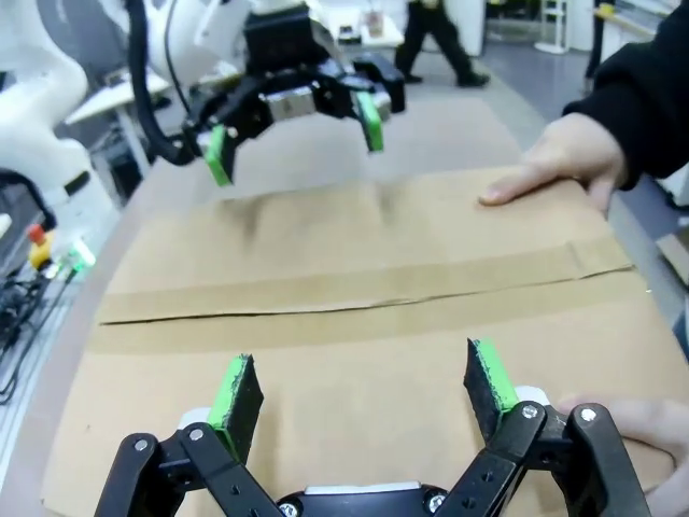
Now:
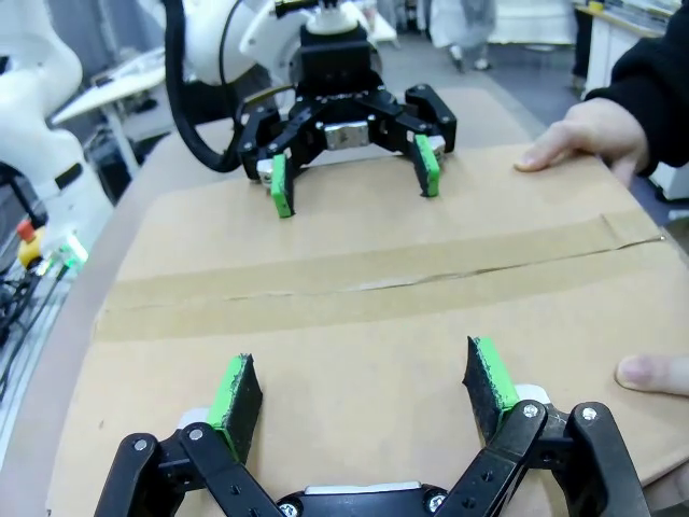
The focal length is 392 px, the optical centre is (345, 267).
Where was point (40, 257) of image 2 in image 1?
[50, 261]
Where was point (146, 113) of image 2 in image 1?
[160, 111]
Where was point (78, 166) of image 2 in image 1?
[85, 174]
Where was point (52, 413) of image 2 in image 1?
[56, 411]
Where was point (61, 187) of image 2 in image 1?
[70, 194]
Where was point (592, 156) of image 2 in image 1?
[567, 179]
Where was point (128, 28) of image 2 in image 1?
hidden
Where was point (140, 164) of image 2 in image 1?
[152, 165]
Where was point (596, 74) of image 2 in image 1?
hidden
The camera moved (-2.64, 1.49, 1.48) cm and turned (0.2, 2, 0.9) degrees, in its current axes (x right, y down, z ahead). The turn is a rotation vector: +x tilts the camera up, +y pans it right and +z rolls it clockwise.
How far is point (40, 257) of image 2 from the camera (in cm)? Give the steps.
Match in image 1: (50, 261)
Lens distortion: too large to triangulate
Estimated depth: about 62.7 cm
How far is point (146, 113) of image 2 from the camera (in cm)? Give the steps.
Match in image 1: (160, 111)
Lens distortion: too large to triangulate
Estimated depth: about 276.2 cm
